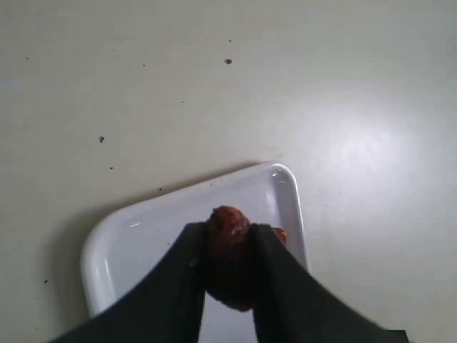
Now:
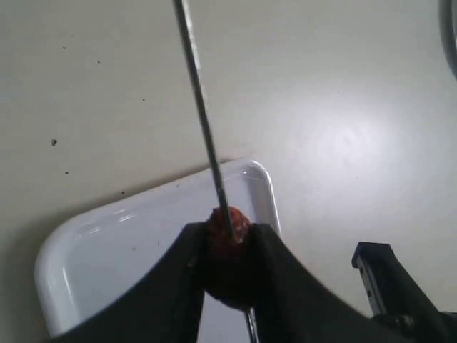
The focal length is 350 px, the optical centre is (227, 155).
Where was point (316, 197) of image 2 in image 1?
[339, 203]
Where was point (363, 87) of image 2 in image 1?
[386, 97]
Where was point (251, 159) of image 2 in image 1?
[279, 163]
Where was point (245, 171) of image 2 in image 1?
[273, 174]
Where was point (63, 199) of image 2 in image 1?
[107, 193]
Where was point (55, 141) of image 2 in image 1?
[102, 137]
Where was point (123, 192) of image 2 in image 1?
[161, 189]
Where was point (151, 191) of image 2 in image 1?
[186, 189]
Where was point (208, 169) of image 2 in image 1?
[239, 171]
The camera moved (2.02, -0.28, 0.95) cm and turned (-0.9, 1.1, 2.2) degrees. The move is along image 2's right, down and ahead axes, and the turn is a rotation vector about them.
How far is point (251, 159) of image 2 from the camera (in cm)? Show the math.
Same point in image 1: (279, 163)
Lens distortion: small
Without the rotation = (279, 163) rotated by (0.9, -1.1, -2.2) degrees = (272, 156)
Shift in x = 272 - 251 = 21 px
Pixels from centre = 272 - 227 = 45 px
Depth = (focal length * move right - pixels from centre * move ahead) / shift = (350 * 2.02 - 45 * 0.95) / 21 = (707 - 42.75) / 21 = 664.25 / 21 = 31.6 cm
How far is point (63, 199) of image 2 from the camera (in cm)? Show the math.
Same point in image 1: (107, 193)
Lens distortion: small
Without the rotation = (107, 193) rotated by (0.9, -1.1, -2.2) degrees = (101, 192)
Shift in x = 101 - 63 = 38 px
Pixels from centre = 101 - 227 = -126 px
Depth = (focal length * move right - pixels from centre * move ahead) / shift = (350 * 2.02 - (-126) * 0.95) / 38 = (707 - (-119.7)) / 38 = 826.7 / 38 = 21.8 cm
